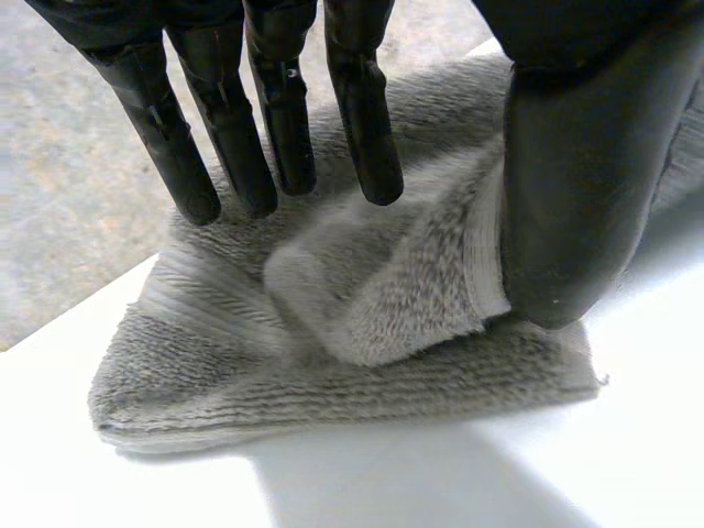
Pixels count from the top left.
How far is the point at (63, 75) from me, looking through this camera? around 50.2 cm
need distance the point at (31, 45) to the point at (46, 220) around 19.8 cm
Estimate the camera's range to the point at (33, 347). around 49.4 cm
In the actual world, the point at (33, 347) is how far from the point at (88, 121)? around 27.6 cm
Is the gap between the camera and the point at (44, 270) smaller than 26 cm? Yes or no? no
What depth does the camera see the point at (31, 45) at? around 48.4 cm
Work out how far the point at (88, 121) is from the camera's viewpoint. around 52.2 cm
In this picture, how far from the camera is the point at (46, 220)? around 52.4 cm
